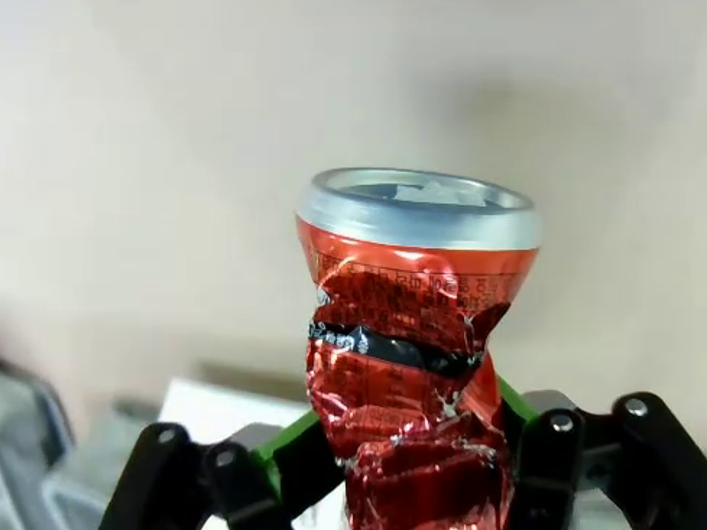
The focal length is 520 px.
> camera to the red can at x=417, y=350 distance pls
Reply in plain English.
The estimated depth of the red can at x=417, y=350 from the camera is 4 inches.
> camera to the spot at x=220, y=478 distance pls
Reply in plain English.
The estimated depth of the spot at x=220, y=478 from the camera is 4 inches.
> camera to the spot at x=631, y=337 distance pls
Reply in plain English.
The estimated depth of the spot at x=631, y=337 from the camera is 11 inches.
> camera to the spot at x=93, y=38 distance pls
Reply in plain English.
The estimated depth of the spot at x=93, y=38 from the camera is 11 inches.
